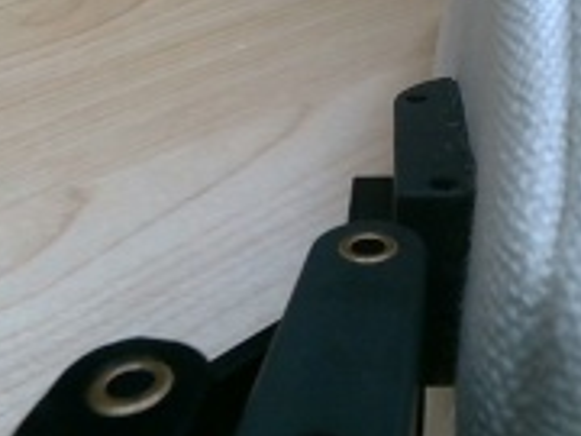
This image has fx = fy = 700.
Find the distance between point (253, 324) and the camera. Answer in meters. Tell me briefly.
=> About 0.168 m.
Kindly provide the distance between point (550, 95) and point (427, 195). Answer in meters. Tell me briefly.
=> It comes to 0.020 m.
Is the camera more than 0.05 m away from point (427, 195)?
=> yes
